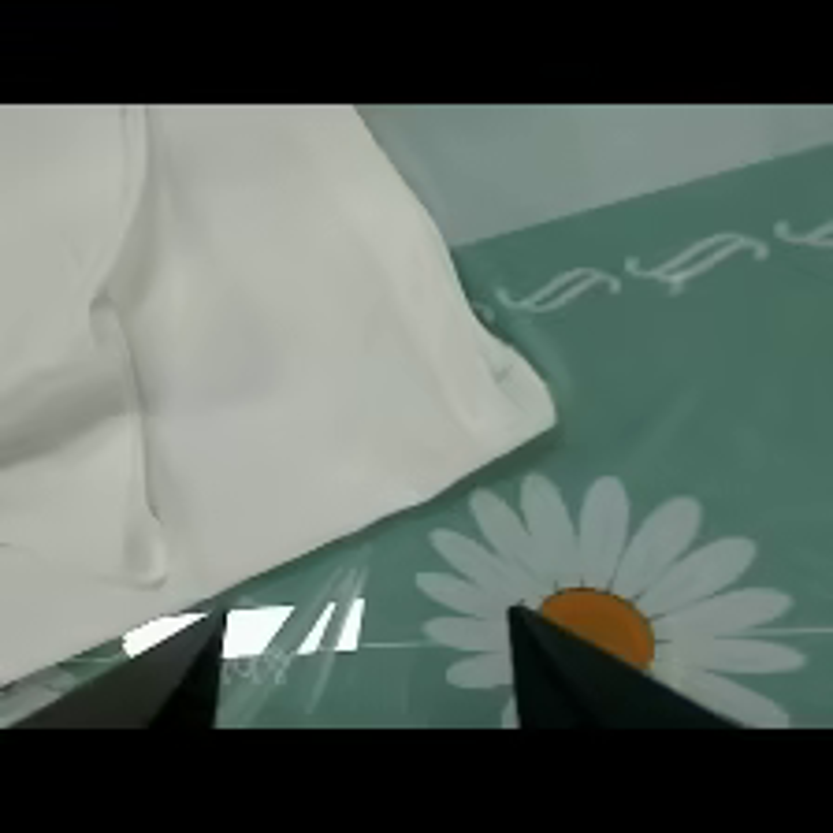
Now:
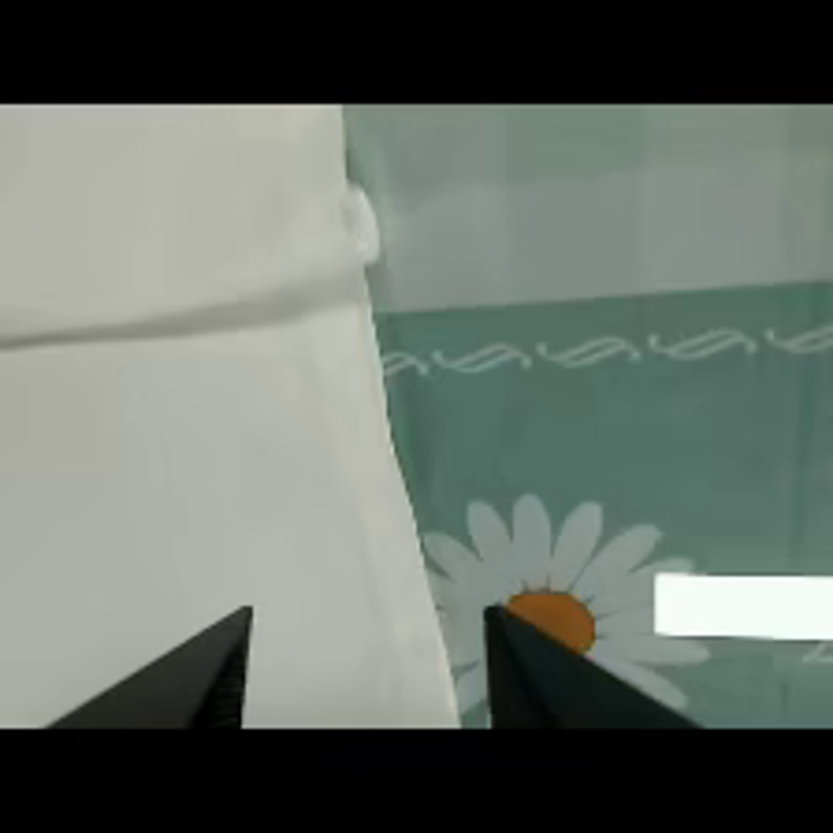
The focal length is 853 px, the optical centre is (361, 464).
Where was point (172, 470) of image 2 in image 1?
[168, 483]
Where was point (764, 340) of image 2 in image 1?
[799, 250]
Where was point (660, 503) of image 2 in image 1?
[700, 476]
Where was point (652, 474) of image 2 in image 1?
[683, 440]
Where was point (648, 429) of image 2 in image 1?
[667, 384]
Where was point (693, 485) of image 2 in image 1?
[738, 449]
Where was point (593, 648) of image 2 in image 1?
[655, 654]
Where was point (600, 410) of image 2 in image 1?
[602, 368]
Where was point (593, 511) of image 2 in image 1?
[618, 491]
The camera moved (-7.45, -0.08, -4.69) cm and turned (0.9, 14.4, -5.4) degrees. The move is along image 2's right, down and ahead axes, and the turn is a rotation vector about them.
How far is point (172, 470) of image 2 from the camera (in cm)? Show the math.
Same point in image 1: (168, 483)
Lens distortion: small
Corrected for the turn = (168, 483) rotated by (-0.9, -14.4, 5.4) degrees = (-78, 468)
Disparity in x = -78 − 172 = -250 px
Pixels from centre = -78 − 361 = -439 px
Depth = (focal length × move right − pixels from centre × move ahead) ÷ disparity = (853 × (-7.45) − (-439) × (-4.69)) ÷ (-250) = (-6354.85 − 2058.91) ÷ (-250) = -8413.76 ÷ (-250) = 33.7 cm
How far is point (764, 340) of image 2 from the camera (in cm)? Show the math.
Same point in image 1: (799, 250)
Lens distortion: small
Corrected for the turn = (799, 250) rotated by (-0.9, -14.4, 5.4) degrees = (569, 311)
Disparity in x = 569 − 764 = -195 px
Pixels from centre = 569 − 361 = 208 px
Depth = (focal length × move right − pixels from centre × move ahead) ÷ disparity = (853 × (-7.45) − 208 × (-4.69)) ÷ (-195) = (-6354.85 − (-975.52)) ÷ (-195) = -5379.33 ÷ (-195) = 27.6 cm
